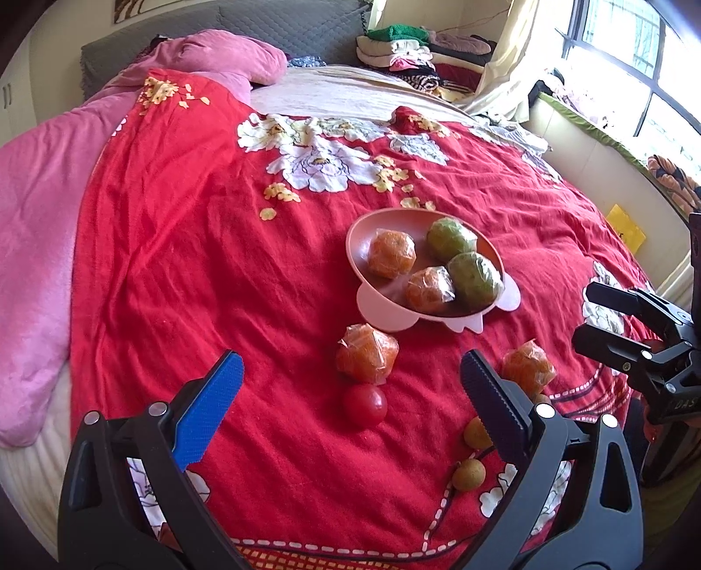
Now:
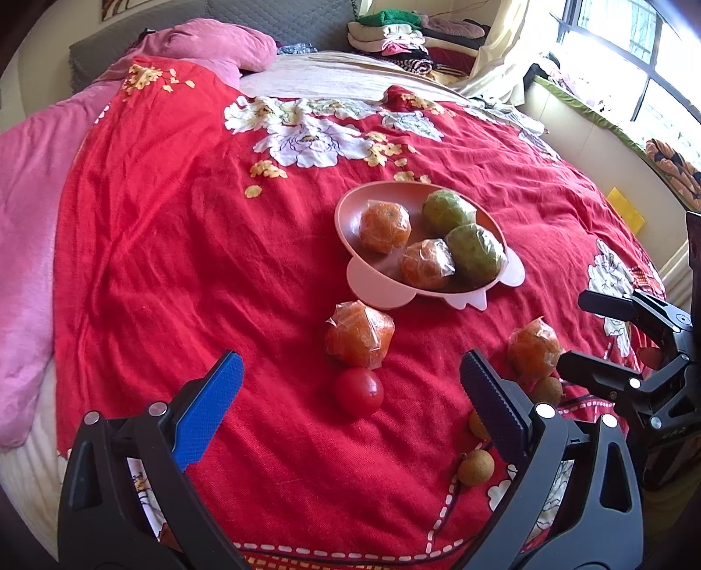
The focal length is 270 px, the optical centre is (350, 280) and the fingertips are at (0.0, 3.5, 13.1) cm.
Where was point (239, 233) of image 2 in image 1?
[255, 255]
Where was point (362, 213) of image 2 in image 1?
[371, 240]
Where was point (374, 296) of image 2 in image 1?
[381, 320]
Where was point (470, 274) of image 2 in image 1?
[469, 300]
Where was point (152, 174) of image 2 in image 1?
[169, 191]
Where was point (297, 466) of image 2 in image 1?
[309, 470]
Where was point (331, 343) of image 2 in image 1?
[341, 361]
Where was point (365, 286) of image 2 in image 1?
[373, 311]
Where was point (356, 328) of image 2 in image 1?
[364, 348]
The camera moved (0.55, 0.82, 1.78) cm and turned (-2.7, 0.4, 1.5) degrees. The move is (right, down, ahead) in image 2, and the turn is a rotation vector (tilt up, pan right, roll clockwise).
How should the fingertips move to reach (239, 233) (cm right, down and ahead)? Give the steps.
Same point in image 1: (255, 255)
Lens distortion: too large to triangulate
Depth ~ 20.0 cm
Right of the camera ~ -8.8 cm
Down from the camera ~ -3.8 cm
From the fingertips = (right, down, depth) - fingertips = (-8.8, -3.8, 20.0) - (0.0, 3.5, 13.1) = (-8.8, -7.3, 6.9) cm
Between the fingers? no
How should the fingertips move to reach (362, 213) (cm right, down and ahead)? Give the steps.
Same point in image 1: (371, 240)
Lens distortion: too large to triangulate
Depth ~ 20.4 cm
Right of the camera = (x - centre x) * depth / focal length = (362 - 350) * 20.4 / 270 = 0.9 cm
Down from the camera = (y - centre y) * depth / focal length = (213 - 280) * 20.4 / 270 = -5.1 cm
From the fingertips = (right, down, depth) - fingertips = (0.9, -5.1, 20.4) - (0.0, 3.5, 13.1) = (0.9, -8.6, 7.3) cm
Between the fingers? no
